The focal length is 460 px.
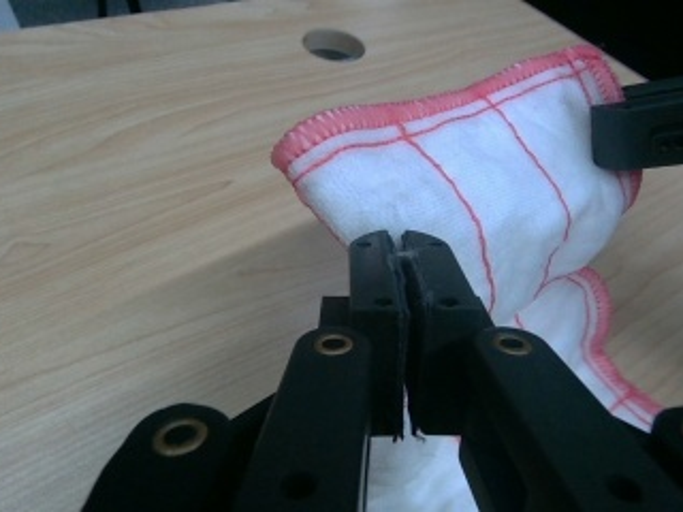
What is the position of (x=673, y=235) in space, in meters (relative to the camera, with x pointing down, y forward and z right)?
(-0.013, 0.284, 0.209)

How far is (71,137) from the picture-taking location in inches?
10.19

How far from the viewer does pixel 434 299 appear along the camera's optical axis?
80 mm

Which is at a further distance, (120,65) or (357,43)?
(357,43)

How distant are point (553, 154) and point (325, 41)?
28.3 centimetres

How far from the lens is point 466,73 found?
1.212ft

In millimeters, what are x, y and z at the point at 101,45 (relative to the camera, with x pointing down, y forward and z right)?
(-143, 317, -163)

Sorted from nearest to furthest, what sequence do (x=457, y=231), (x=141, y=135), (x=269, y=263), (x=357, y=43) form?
(x=457, y=231) < (x=269, y=263) < (x=141, y=135) < (x=357, y=43)

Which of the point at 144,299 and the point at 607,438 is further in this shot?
the point at 144,299

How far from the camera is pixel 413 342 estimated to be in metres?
0.084

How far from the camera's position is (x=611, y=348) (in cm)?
22.4

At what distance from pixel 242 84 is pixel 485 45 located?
8.86 inches

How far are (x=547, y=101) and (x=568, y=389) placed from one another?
0.426 ft

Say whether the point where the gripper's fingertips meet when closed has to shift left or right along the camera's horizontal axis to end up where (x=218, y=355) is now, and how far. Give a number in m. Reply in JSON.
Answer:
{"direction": "left", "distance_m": 0.063}

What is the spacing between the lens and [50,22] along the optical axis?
138.6cm

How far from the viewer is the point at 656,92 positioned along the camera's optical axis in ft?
0.507

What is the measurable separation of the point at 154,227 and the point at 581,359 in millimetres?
213

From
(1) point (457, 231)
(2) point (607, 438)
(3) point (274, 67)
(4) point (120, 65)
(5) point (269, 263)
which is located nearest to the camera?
(2) point (607, 438)

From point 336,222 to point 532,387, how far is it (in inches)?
2.53

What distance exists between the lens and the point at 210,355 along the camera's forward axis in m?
0.193

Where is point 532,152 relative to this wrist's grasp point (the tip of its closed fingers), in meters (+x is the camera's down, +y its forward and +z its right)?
(-0.042, 0.038, 0.051)

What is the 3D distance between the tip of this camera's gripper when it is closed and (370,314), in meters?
0.035

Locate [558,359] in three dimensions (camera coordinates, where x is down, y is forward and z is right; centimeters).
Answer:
(1.5, 6.7, 3.2)

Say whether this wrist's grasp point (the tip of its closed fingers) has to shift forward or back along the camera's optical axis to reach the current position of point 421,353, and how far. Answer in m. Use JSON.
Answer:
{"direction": "back", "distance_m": 0.036}

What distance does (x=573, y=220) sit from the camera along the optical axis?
0.508ft

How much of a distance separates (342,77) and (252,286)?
7.58 inches

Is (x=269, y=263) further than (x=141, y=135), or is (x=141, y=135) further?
(x=141, y=135)
